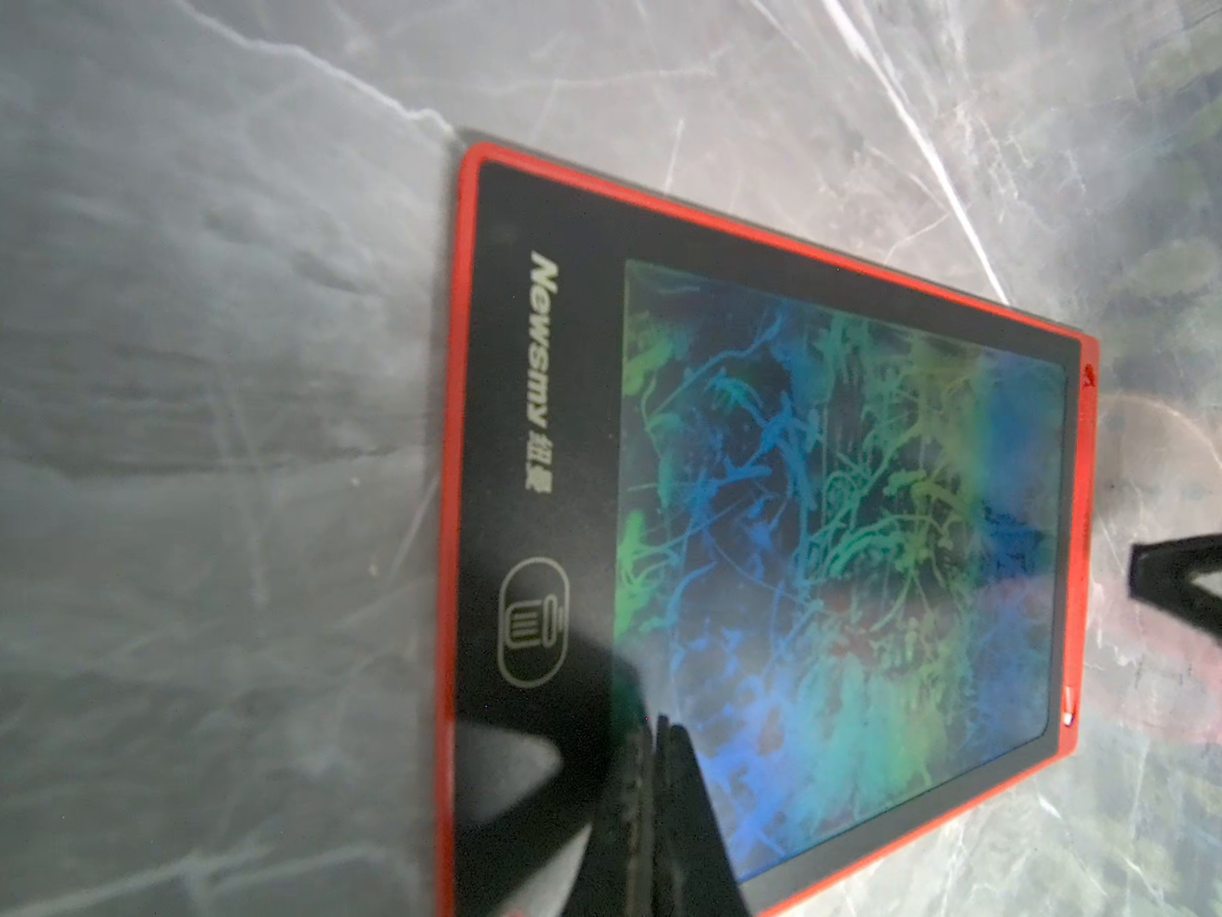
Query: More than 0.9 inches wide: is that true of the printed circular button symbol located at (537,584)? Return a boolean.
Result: false
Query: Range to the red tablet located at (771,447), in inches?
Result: 4.3 inches
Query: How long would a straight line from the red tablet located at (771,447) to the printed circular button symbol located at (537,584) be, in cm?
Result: 5.4 centimetres
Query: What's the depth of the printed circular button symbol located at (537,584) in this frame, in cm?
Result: 8.5 centimetres
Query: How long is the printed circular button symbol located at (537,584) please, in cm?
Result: 2.0 centimetres
